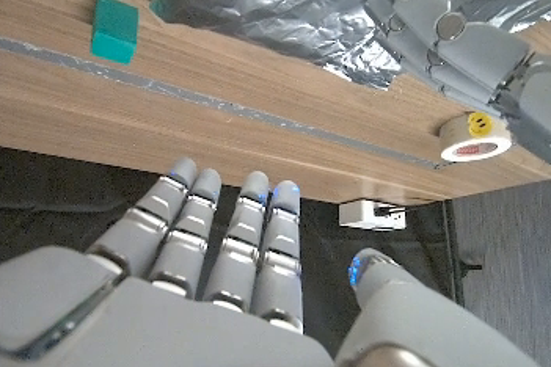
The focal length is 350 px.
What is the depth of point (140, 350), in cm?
6.2
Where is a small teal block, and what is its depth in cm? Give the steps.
Position in the image: (115, 29)
Opposite edges: (93, 27), (136, 32)
Apparent span = √((136 - 93)² + (32 - 27)²) = 43 px
Physical span ≈ 2.6 cm
Distance from the camera = focal length × physical span / apparent span = 350 × 2.6 / 43 = 21.2 cm
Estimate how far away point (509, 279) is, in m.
1.532
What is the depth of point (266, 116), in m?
0.381
